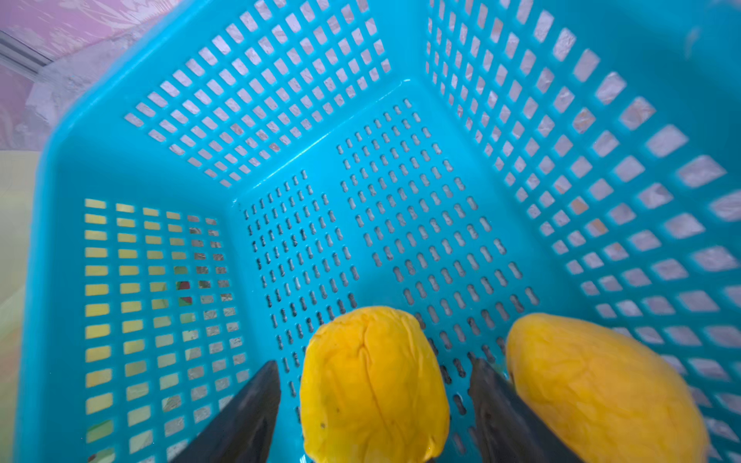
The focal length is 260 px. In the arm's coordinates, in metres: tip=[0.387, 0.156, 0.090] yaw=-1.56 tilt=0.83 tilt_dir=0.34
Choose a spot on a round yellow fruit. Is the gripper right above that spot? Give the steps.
Round yellow fruit: at (373, 385)
Spot straight below the gripper: (383, 365)
Gap right in the image ≈ -0.004 m
Gap up in the image ≈ -0.007 m
Image right, in the arm's axes = (cos(yaw), sin(yaw)) = (cos(-1.56), sin(-1.56)) = (0.011, -1.000)
Image up, in the arm's axes = (-sin(yaw), cos(yaw)) = (1.000, 0.011)
Move = gap right × image right + gap up × image up = -0.004 × (0.011, -1.000) + (-0.007) × (1.000, 0.011) = (-0.007, 0.004) m
New position = tip + move = (0.387, 0.156) + (-0.007, 0.004) = (0.380, 0.160) m
Length of the move = √((-0.007)² + 0.004²) = 0.008 m
Lined up (within 0.02 m)? 0.008 < 0.02, so yes
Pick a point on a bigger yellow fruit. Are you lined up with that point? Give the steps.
Bigger yellow fruit: at (601, 389)
Spot straight below the gripper: (383, 365)
Gap right in the image ≈ 0.075 m
Gap up in the image ≈ -0.004 m
Image right, in the arm's axes = (cos(yaw), sin(yaw)) = (cos(-1.56), sin(-1.56)) = (0.011, -1.000)
Image up, in the arm's axes = (-sin(yaw), cos(yaw)) = (1.000, 0.011)
Move = gap right × image right + gap up × image up = 0.075 × (0.011, -1.000) + (-0.004) × (1.000, 0.011) = (-0.003, -0.075) m
New position = tip + move = (0.387, 0.156) + (-0.003, -0.075) = (0.384, 0.081) m
Length of the move = √((-0.003)² + (-0.075)²) = 0.075 m
Lined up (within 0.02 m)? 0.075 ≥ 0.02, so no
